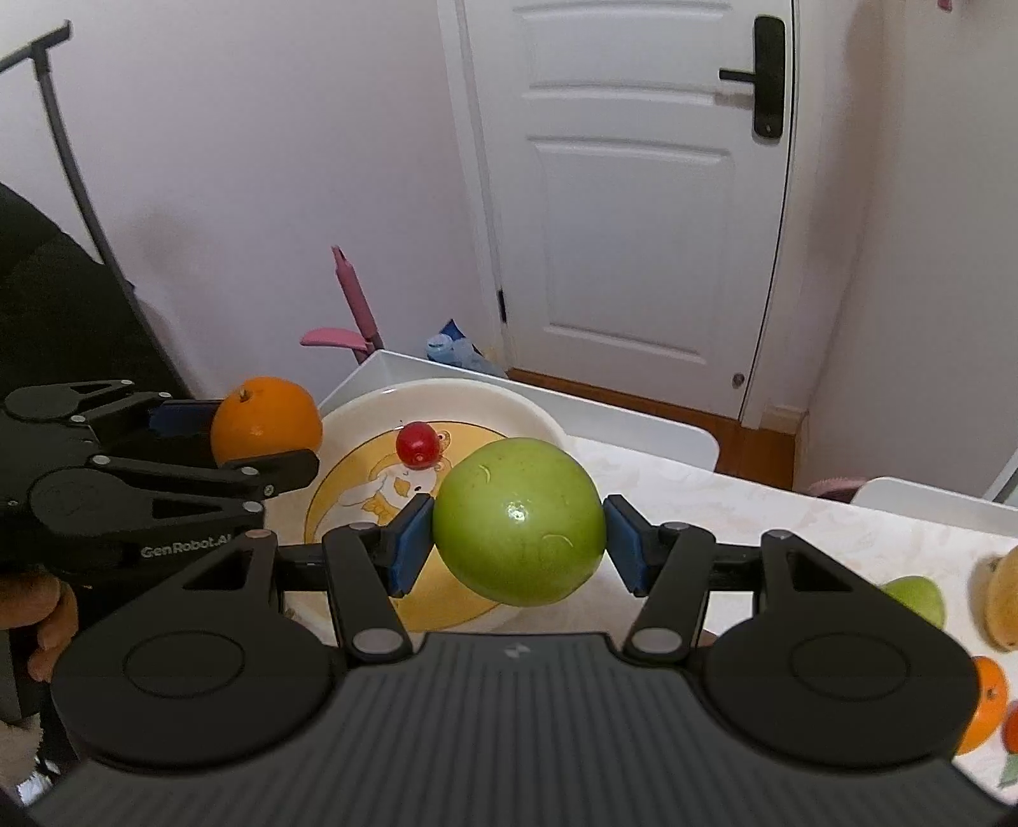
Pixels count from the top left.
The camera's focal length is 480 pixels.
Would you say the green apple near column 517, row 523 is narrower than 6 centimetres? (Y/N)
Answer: Y.
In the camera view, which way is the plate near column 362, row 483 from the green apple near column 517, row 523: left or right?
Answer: left
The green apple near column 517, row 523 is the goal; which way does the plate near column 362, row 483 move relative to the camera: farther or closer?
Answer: closer
